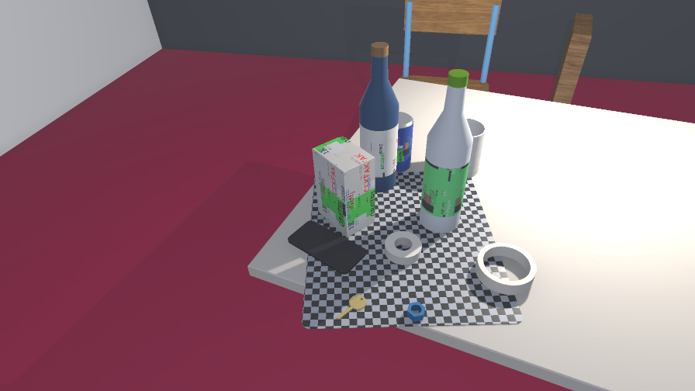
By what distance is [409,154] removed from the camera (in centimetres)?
95.3

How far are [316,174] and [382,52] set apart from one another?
247 mm

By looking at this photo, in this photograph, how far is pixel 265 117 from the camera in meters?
2.867

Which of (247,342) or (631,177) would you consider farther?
(247,342)

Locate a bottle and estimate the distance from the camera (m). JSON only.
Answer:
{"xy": [447, 160], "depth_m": 0.717}

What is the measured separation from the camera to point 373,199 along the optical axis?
0.812 metres

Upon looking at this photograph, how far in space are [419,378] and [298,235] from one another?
0.903m

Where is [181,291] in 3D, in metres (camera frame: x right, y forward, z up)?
(-0.681, 1.783, -0.392)

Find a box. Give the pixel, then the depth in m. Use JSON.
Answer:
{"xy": [345, 185], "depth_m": 0.742}

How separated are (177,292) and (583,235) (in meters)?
1.526

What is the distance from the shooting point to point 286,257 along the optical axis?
2.594 feet

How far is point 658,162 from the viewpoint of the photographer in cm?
96.9

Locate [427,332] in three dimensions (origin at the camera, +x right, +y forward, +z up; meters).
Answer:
(0.123, 0.674, -0.212)

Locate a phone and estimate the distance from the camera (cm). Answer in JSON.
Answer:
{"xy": [327, 247], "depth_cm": 79.3}

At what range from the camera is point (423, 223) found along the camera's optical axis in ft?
2.741

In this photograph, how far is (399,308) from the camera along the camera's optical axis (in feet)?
2.282

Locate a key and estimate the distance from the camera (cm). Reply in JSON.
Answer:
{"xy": [354, 305], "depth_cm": 70.0}

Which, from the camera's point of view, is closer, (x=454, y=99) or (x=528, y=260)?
(x=454, y=99)

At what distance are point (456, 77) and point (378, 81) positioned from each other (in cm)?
17.6

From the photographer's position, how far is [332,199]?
803mm

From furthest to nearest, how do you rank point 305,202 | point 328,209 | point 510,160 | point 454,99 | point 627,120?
point 627,120
point 510,160
point 305,202
point 328,209
point 454,99
